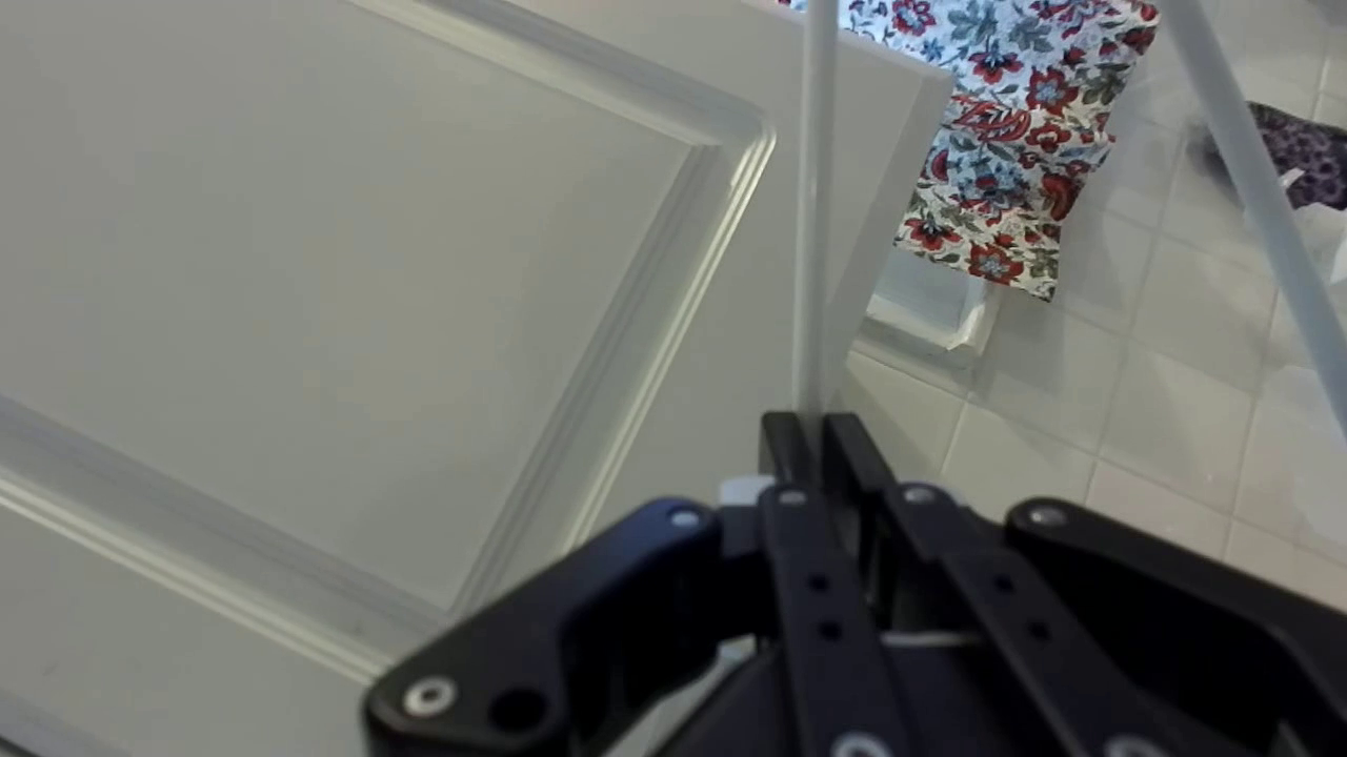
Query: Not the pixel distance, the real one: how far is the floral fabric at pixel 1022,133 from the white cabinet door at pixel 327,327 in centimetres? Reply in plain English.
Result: Best guess: 54.7 cm.
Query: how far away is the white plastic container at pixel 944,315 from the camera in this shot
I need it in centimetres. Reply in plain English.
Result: The white plastic container at pixel 944,315 sits about 62.7 cm away.
